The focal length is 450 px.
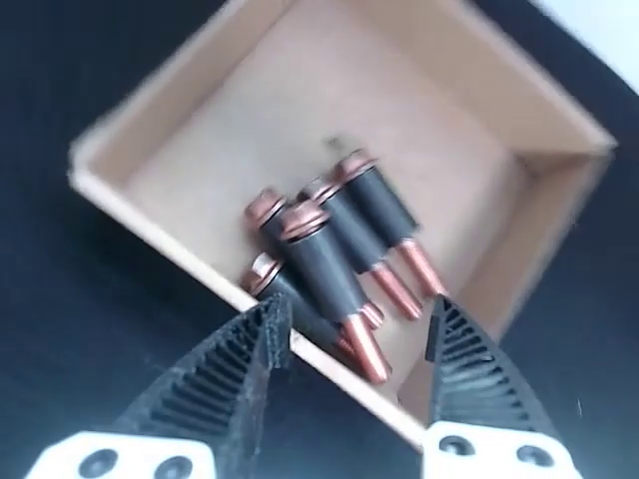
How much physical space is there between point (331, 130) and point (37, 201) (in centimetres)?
12.9

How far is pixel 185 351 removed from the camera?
0.192m

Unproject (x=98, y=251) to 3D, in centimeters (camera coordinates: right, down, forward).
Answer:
(-9.6, 0.5, 18.7)

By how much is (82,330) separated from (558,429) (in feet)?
0.750

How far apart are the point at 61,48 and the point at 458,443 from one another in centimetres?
21.0

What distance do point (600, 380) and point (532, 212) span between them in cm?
10.0

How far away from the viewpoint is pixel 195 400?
0.298 ft

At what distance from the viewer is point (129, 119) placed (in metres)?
0.164

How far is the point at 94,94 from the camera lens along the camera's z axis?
0.191 m

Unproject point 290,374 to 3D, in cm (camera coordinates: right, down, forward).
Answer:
(-1.8, 6.0, 19.9)

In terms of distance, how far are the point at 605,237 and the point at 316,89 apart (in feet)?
0.573

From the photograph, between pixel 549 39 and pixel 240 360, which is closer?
pixel 240 360

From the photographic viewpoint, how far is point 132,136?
6.77 inches

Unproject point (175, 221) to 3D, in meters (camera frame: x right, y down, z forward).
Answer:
(-0.067, -0.008, 0.195)

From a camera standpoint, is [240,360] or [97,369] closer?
[240,360]

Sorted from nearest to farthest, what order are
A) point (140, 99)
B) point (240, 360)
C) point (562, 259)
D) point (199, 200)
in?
point (240, 360), point (140, 99), point (199, 200), point (562, 259)

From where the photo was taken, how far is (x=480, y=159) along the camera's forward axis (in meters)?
0.228

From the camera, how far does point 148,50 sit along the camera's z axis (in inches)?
7.78

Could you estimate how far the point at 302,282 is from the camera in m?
0.190

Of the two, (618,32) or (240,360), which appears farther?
(618,32)

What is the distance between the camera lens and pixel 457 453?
78 mm

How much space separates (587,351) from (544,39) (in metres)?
0.171

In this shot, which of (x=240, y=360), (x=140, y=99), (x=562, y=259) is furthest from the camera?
(x=562, y=259)
